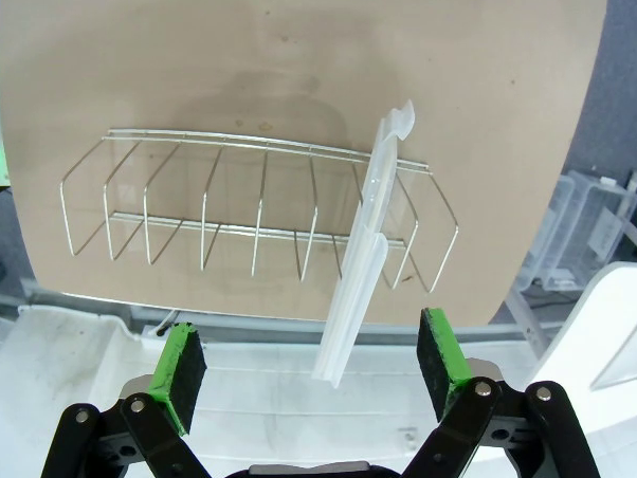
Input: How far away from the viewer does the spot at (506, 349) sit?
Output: 1750 mm
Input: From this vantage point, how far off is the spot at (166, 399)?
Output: 93 mm
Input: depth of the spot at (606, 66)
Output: 1091 mm
